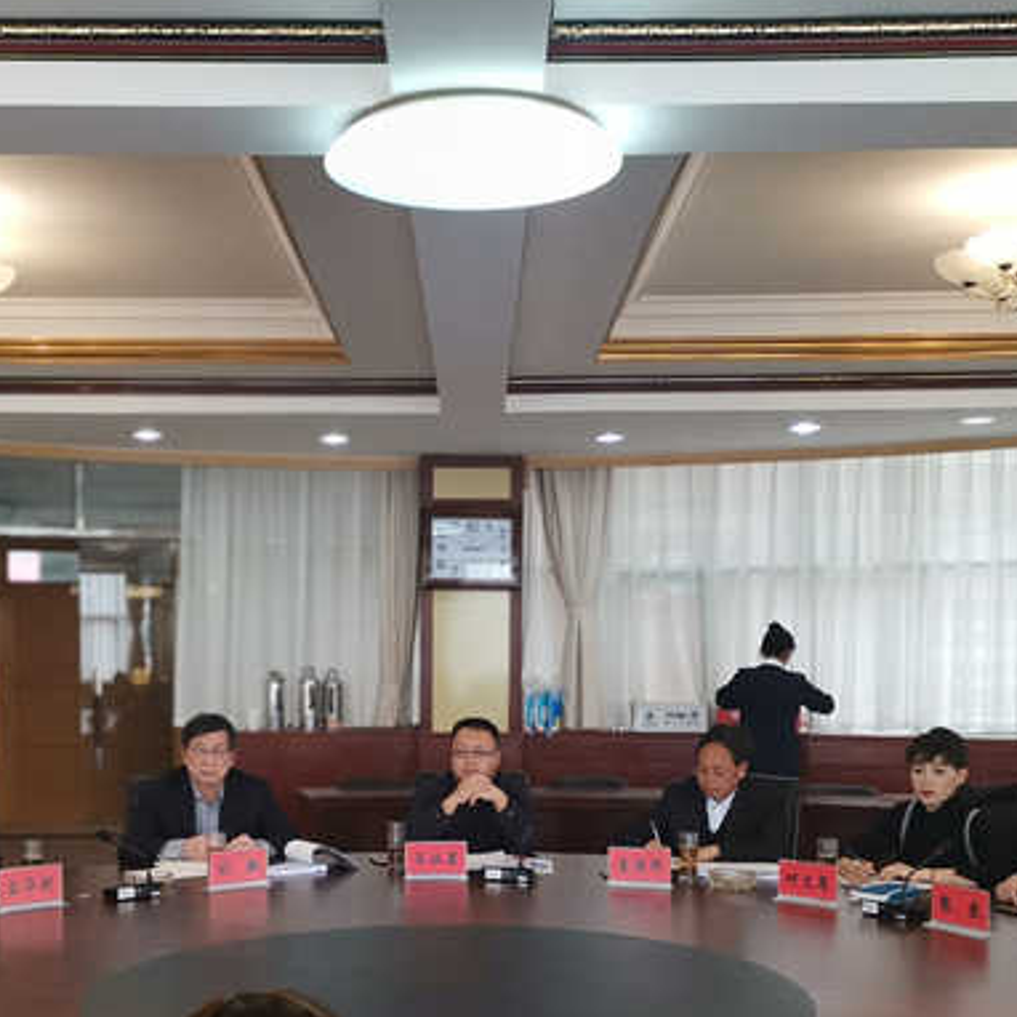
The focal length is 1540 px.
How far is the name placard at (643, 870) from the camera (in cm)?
496.1
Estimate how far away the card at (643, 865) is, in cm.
496.1
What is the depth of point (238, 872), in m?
4.768
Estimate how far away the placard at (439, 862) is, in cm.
510.2
